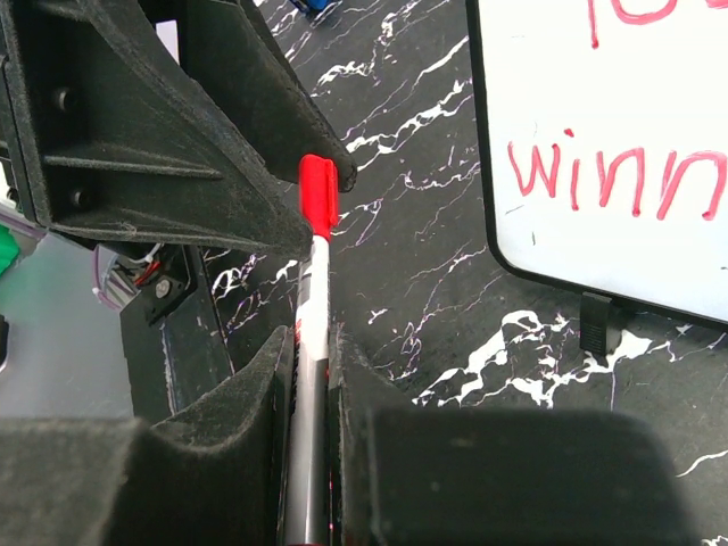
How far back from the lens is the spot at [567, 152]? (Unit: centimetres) The spot at [567, 152] sits about 21.7 centimetres away.
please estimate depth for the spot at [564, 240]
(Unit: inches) The camera is 9.5 inches from the spot at [564, 240].
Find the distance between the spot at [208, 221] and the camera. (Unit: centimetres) It's about 15.2 centimetres away.
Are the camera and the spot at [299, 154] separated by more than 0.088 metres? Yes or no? yes
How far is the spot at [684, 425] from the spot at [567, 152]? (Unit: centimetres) About 13.3 centimetres apart.
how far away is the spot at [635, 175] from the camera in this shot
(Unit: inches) It's roughly 8.0 inches from the lens.
